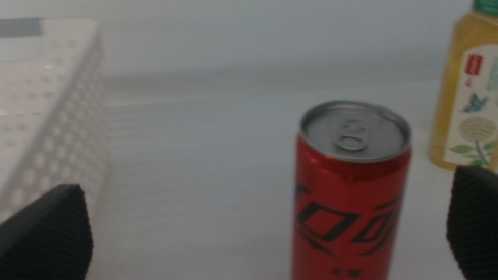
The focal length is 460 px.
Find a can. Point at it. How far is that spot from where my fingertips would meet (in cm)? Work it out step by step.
Where the fingertips would meet: pixel (268, 209), depth ≈ 11.9 cm
Can: pixel (351, 190), depth ≈ 21.1 cm
Forward = object depth - fingertip depth = 21.1 - 11.9 = 9.2 cm
Right of the fingertips ≈ 4.1 cm
Down from the fingertips ≈ 1.4 cm
Straight-line distance = sqrt(forward^2 + right^2 + down^2) = sqrt(9.2^2 + 4.1^2 + 1.4^2) = 10.2 cm
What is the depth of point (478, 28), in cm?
36.9
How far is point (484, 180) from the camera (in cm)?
10.3
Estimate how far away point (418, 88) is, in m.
0.57
